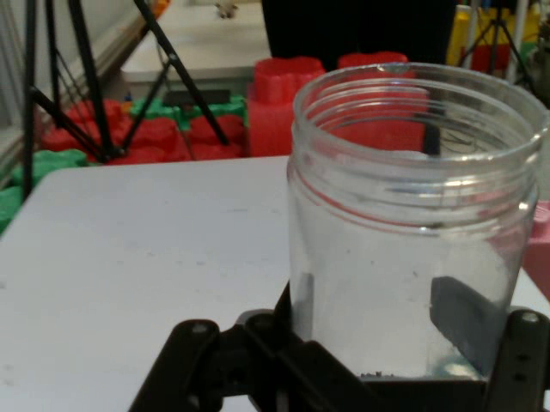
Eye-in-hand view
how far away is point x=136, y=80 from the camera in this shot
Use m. 1.311 metres.
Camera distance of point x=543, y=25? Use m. 2.447 metres.
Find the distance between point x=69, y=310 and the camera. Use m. 0.527 metres.
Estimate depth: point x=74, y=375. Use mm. 452 millimetres.
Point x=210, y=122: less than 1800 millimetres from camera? Yes.
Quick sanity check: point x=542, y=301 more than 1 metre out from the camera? No.
